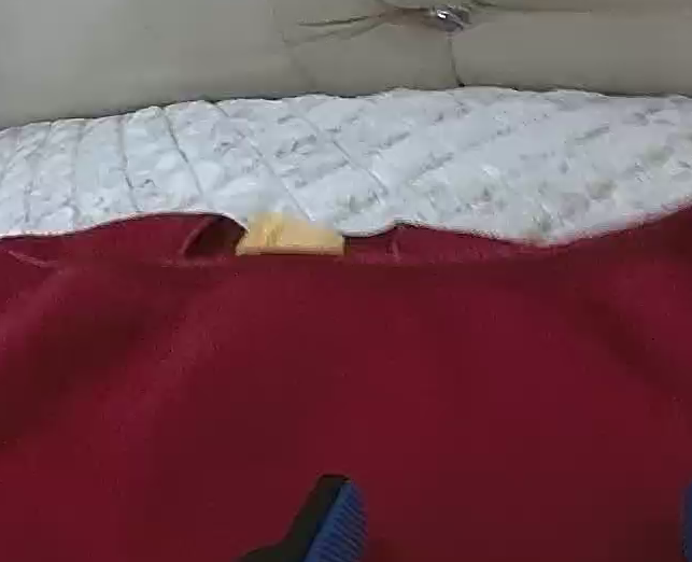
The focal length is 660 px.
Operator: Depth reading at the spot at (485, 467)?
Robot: 5.0 inches
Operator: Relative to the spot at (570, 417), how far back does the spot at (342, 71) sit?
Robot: 8.7 inches
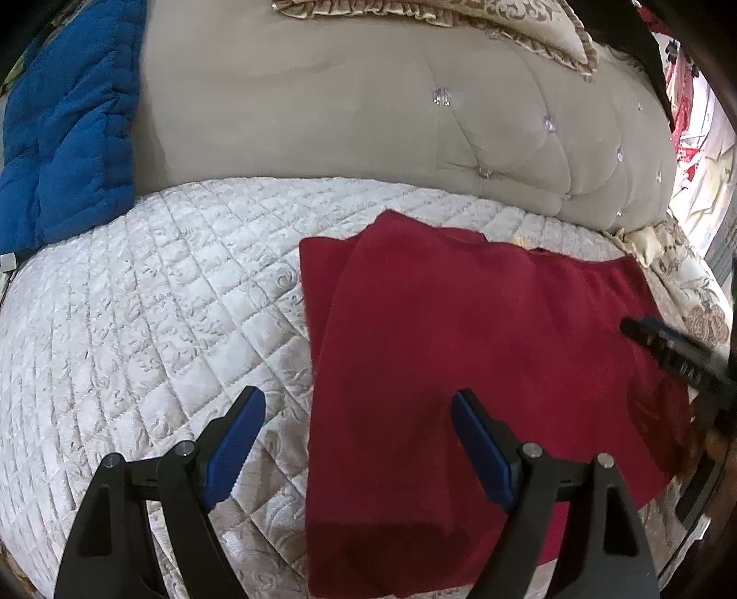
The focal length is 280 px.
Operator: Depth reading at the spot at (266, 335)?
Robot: 7.3 inches
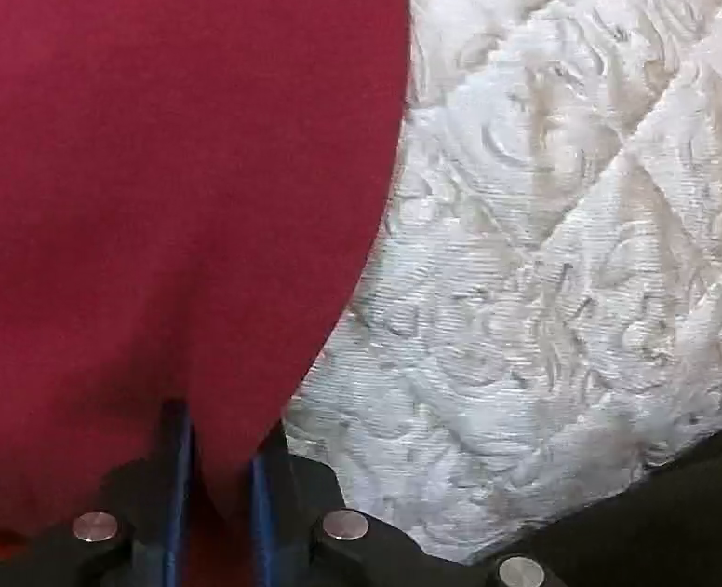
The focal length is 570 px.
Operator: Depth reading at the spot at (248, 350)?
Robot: 4.2 inches
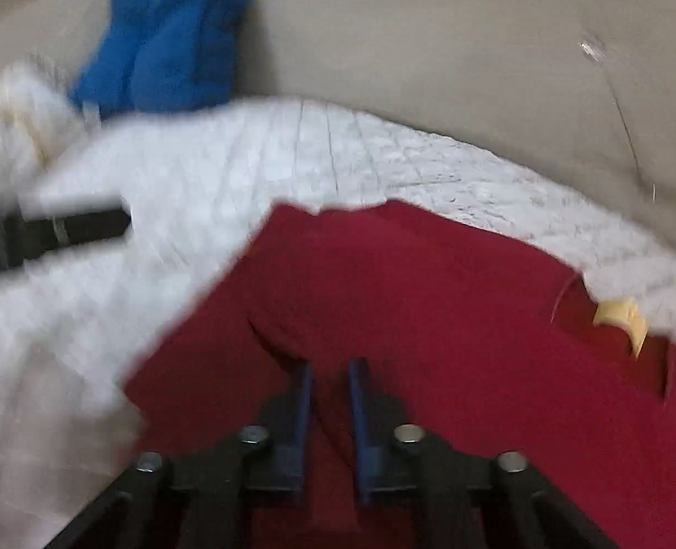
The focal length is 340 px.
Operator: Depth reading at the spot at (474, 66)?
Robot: 9.9 inches
